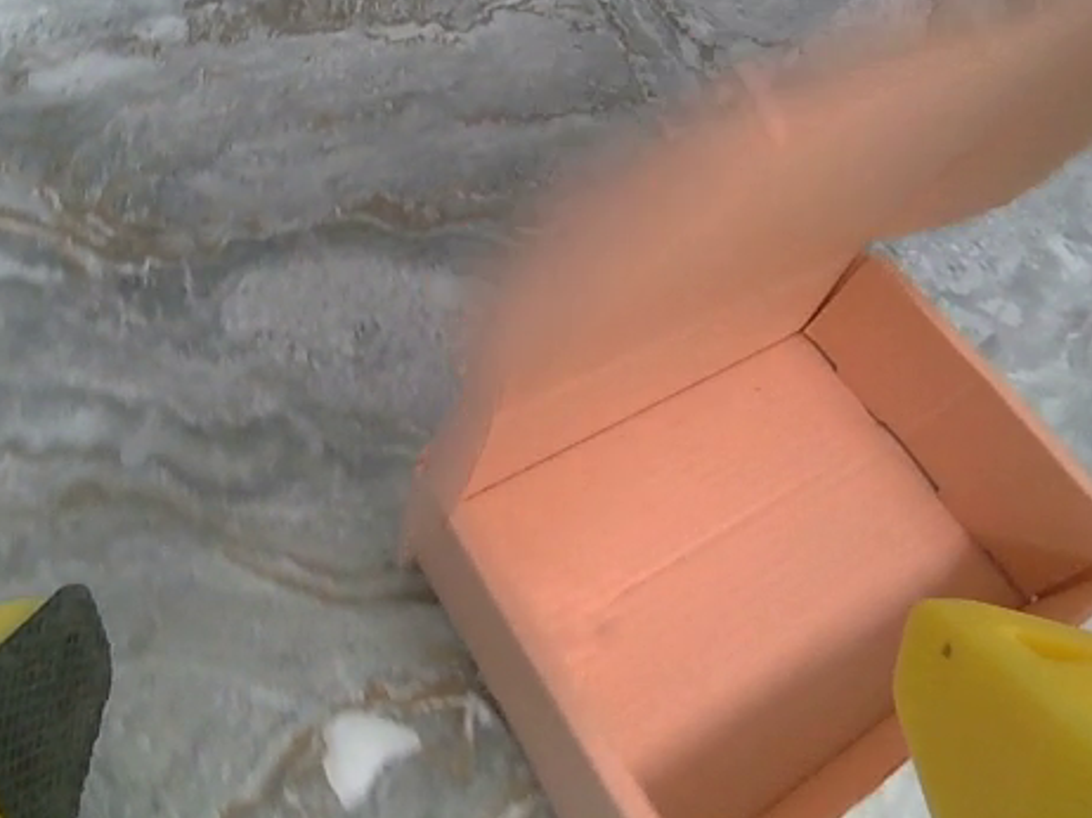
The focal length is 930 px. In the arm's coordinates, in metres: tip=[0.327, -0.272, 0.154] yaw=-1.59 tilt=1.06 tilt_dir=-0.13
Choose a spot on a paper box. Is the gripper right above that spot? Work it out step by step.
Paper box: at (722, 450)
Going straight down, the gripper lands at: (374, 809)
Offset right in the image: about 0.093 m
Offset up in the image: about 0.095 m
Image right, in the arm's axes = (cos(yaw), sin(yaw)) = (cos(-1.59), sin(-1.59)) = (-0.019, -1.000)
Image up, in the arm's axes = (-sin(yaw), cos(yaw)) = (1.000, -0.019)
Move = offset right * image right + offset up * image up = 0.093 * (-0.019, -1.000) + 0.095 * (1.000, -0.019) = (0.093, -0.095) m
New position = tip + move = (0.327, -0.272) + (0.093, -0.095) = (0.420, -0.367) m
Distance to move = sqrt(0.093^2 + (-0.095)^2) = 0.133 m
Lined up (within 0.02 m)? 0.133 >= 0.02, so no
